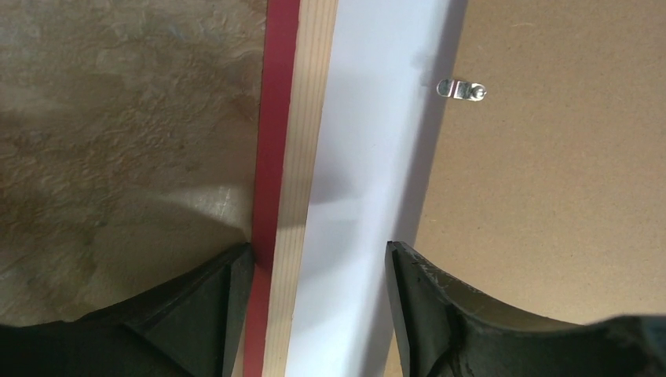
How far away from the viewer does the spot at pixel (191, 149) sit? [centimetres]
Answer: Roughly 11.6 cm
Would you say the spot at pixel (393, 232) sits under 13 cm away from the camera?
Answer: No
How far from the camera would you say the spot at pixel (51, 281) is? [centimetres]
Answer: Roughly 10.6 cm
I want to know how far the spot at pixel (110, 279) is from the camera. [centimetres]
Answer: Roughly 11.7 cm
